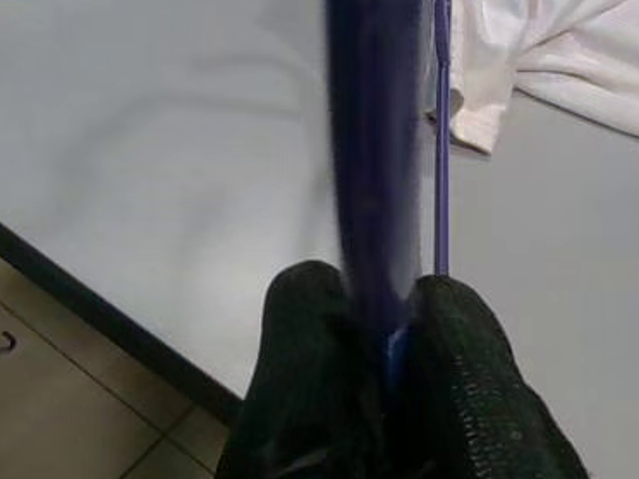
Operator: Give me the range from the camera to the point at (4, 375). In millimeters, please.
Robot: 903 millimetres, roughly.
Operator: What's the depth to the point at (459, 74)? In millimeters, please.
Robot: Around 265 millimetres.
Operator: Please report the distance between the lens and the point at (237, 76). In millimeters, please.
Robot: About 275 millimetres from the camera.
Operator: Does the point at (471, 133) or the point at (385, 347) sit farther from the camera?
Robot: Farther: the point at (471, 133)
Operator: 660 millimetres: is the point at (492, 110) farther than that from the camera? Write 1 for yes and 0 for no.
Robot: 0
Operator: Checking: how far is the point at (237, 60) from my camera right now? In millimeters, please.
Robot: The point at (237, 60) sits about 282 millimetres away.
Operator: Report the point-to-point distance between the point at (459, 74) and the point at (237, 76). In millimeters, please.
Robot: Just about 87 millimetres.
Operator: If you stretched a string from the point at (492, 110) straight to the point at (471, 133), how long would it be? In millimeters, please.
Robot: It comes to 13 millimetres.
